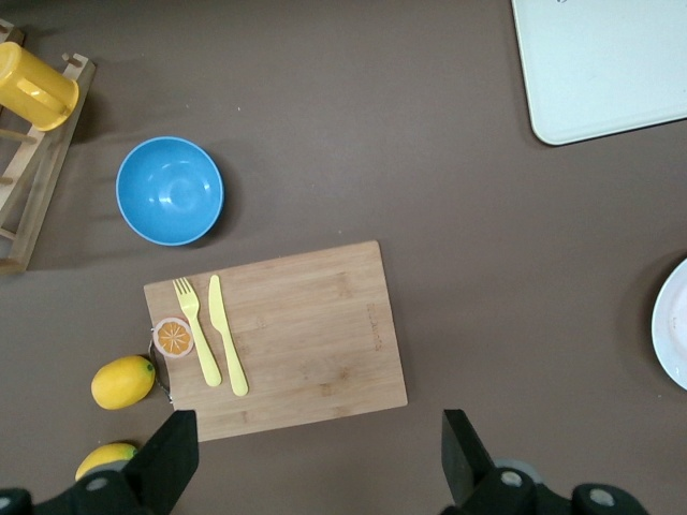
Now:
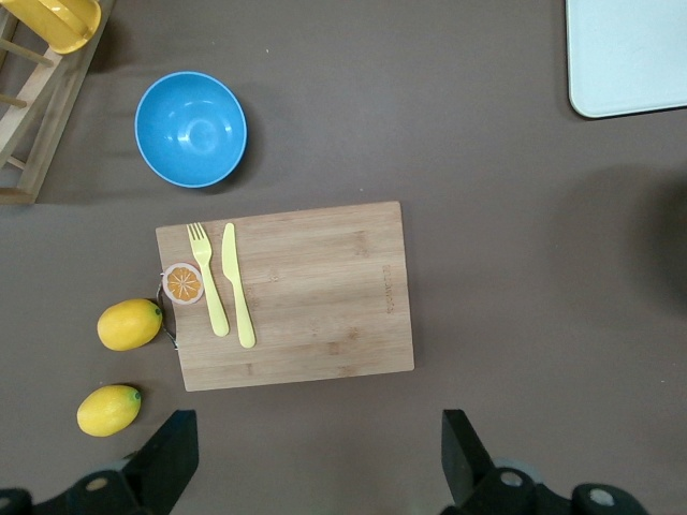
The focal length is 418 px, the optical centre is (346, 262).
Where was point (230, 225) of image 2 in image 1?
[215, 277]
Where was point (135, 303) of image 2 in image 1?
[128, 360]
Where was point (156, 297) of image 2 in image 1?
[148, 353]
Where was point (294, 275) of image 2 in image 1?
[281, 320]
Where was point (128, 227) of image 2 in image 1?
[117, 287]
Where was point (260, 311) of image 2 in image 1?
[250, 359]
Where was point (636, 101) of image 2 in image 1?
[596, 125]
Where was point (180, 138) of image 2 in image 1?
[161, 199]
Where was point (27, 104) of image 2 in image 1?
[13, 180]
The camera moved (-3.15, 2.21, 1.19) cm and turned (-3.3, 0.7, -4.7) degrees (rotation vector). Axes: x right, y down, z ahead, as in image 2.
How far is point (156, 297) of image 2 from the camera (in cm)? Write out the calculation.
In image 1: (148, 353)
Lens distortion: small
Without the rotation = (148, 353) rotated by (3.3, -0.7, 4.7) degrees = (138, 312)
Disparity in x = 138 - 156 = -18 px
Pixels from centre = 138 - 346 = -208 px
Depth = (focal length × move right - pixels from centre × move ahead) / disparity = (418 × (-3.15) - (-208) × 1.19) / (-18) = (-1316.7 - (-247.52)) / (-18) = -1069.18 / (-18) = 59.4 cm
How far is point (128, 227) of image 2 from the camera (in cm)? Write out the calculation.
In image 1: (117, 287)
Lens distortion: small
Without the rotation = (117, 287) rotated by (3.3, -0.7, 4.7) degrees = (110, 244)
Disparity in x = 110 - 128 = -18 px
Pixels from centre = 110 - 346 = -236 px
Depth = (focal length × move right - pixels from centre × move ahead) / disparity = (418 × (-3.15) - (-236) × 1.19) / (-18) = (-1316.7 - (-280.84)) / (-18) = -1035.86 / (-18) = 57.5 cm
